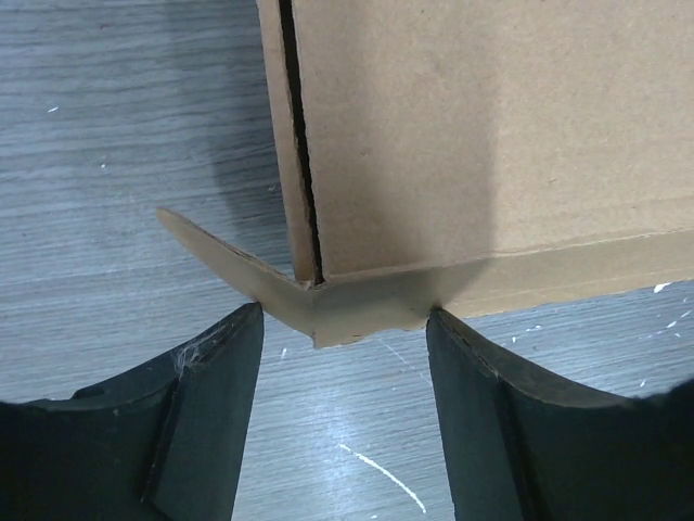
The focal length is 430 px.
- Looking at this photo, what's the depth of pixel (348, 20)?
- 97 millimetres
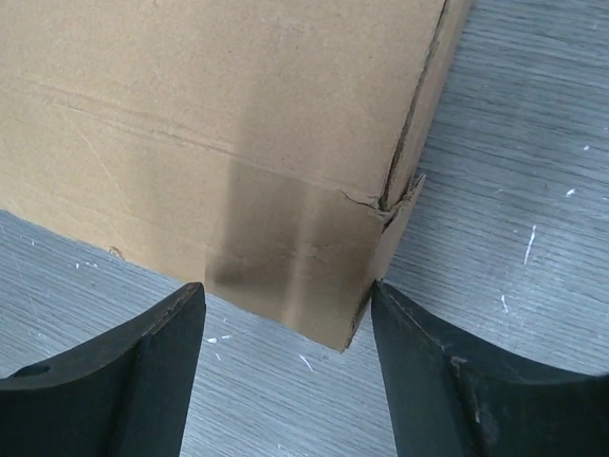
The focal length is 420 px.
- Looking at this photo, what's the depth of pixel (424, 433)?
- 92 millimetres
